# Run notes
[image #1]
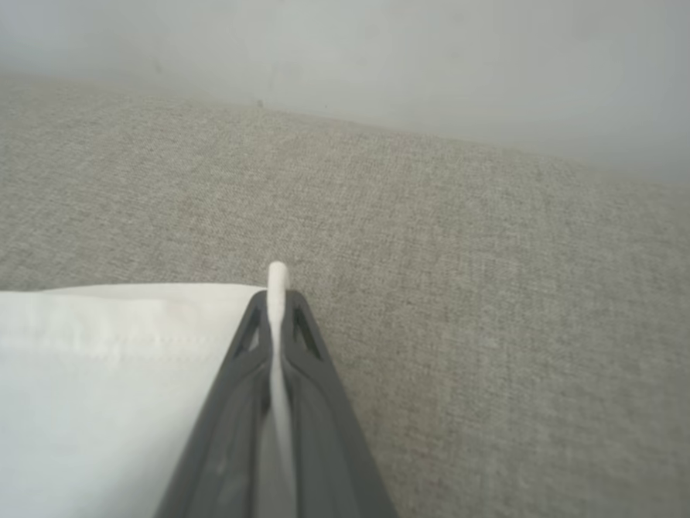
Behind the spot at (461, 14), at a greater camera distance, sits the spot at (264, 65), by 5.4 cm.
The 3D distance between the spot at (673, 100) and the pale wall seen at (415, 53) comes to 13.4 cm.
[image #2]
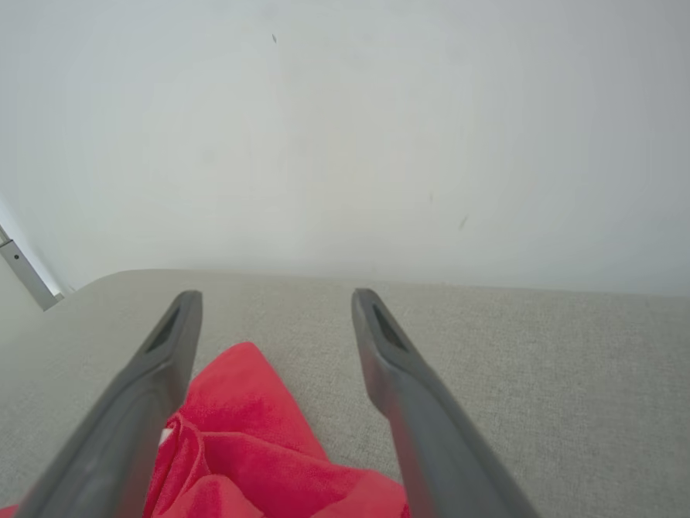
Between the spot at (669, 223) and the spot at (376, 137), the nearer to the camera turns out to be the spot at (669, 223).
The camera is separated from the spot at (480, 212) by 42.9 cm.
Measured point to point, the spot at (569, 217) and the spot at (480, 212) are 8.0 cm apart.
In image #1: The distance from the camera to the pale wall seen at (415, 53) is 23.8 cm.
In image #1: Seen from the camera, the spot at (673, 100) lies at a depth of 21.6 cm.
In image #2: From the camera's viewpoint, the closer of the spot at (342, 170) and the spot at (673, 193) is the spot at (673, 193).
